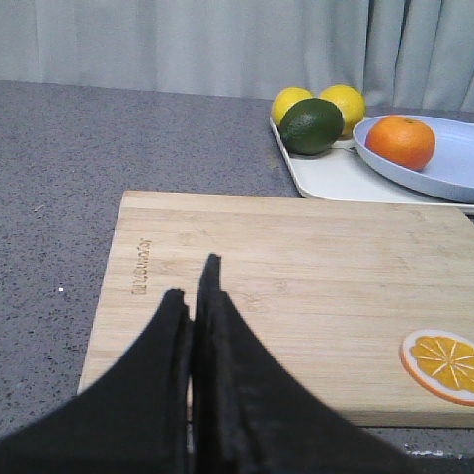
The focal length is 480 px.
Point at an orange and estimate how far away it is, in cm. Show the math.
Location: (401, 138)
Edges: (374, 126), (433, 153)
Size in pixels = sqrt((433 - 374)^2 + (153 - 126)^2) = 65 px
Physical size ≈ 7.1 cm
Distance from the camera = focal length * physical size / size in pixels = 480 * 7.1 / 65 = 52.4 cm
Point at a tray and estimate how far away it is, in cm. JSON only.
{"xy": [335, 175], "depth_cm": 56.7}
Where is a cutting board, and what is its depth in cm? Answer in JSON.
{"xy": [331, 280], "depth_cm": 36.3}
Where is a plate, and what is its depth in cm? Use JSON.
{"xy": [471, 168], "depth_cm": 61.5}
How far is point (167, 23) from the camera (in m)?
0.751
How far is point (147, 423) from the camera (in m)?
0.064
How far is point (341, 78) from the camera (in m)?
0.801
